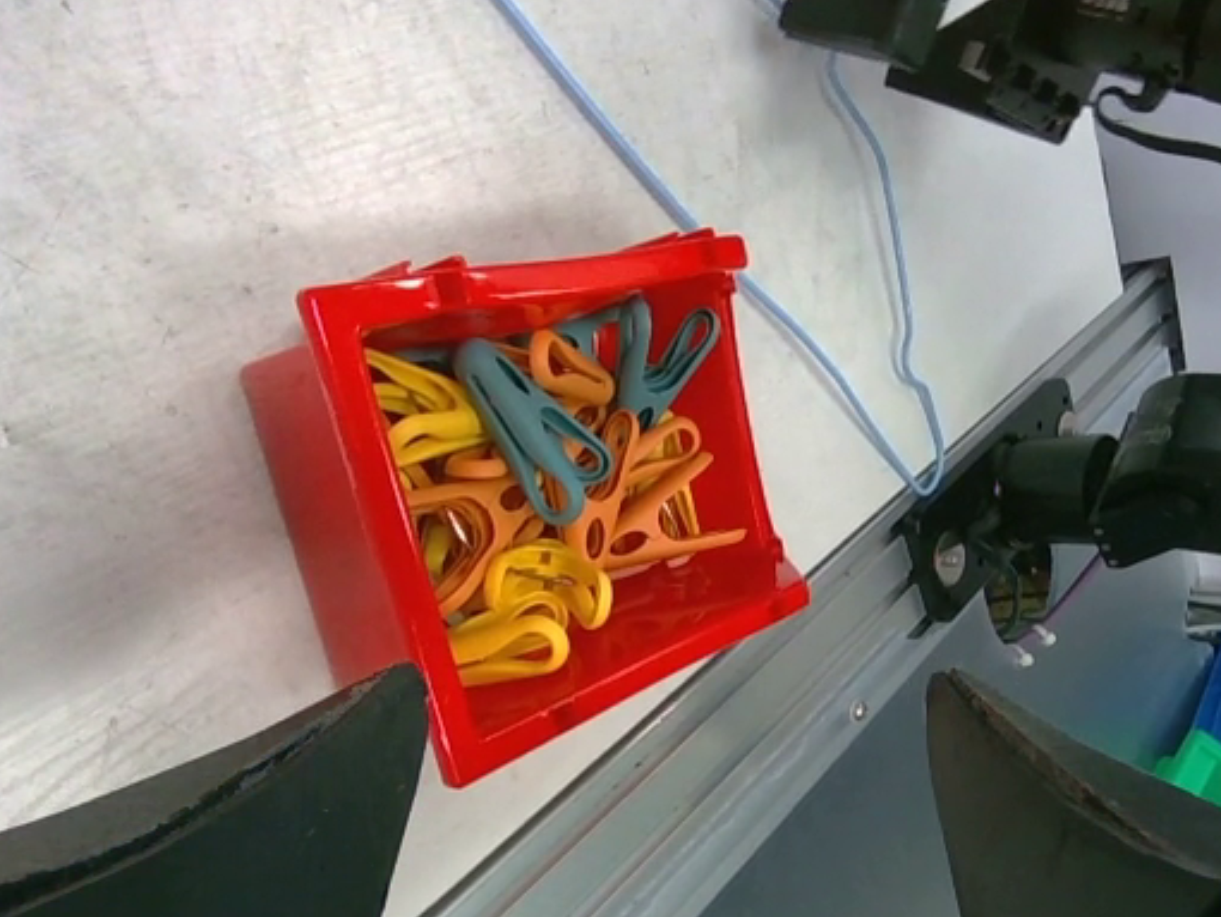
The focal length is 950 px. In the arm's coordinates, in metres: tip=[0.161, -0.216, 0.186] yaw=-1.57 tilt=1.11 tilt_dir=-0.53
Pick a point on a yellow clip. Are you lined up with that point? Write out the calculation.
Yellow clip: pixel (532, 568)
Going straight down, the gripper lands at: (380, 647)
Offset right in the picture: about 0.055 m
Offset up in the picture: about 0.020 m
Picture right, in the arm's axes = (cos(yaw), sin(yaw)) = (cos(-1.57), sin(-1.57)) = (0.001, -1.000)
Picture up, in the arm's axes = (-sin(yaw), cos(yaw)) = (1.000, 0.001)
Move = offset right * picture right + offset up * picture up = 0.055 * (0.001, -1.000) + 0.020 * (1.000, 0.001) = (0.020, -0.055) m
New position = tip + move = (0.161, -0.216) + (0.020, -0.055) = (0.181, -0.271) m
Distance to move = sqrt(0.020^2 + (-0.055)^2) = 0.059 m
Lined up (within 0.02 m)? 0.059 >= 0.02, so no
